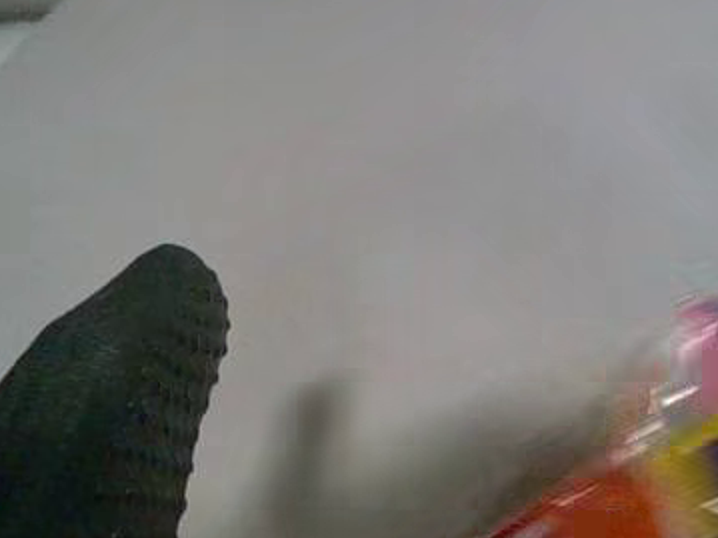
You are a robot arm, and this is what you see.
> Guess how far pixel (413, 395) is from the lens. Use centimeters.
Close to 19.7 cm.
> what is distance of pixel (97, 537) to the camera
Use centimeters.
Somewhere near 6.9 cm.
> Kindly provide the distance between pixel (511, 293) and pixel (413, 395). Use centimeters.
roughly 3.9 cm
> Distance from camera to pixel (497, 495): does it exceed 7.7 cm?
yes
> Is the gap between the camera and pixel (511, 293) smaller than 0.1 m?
no
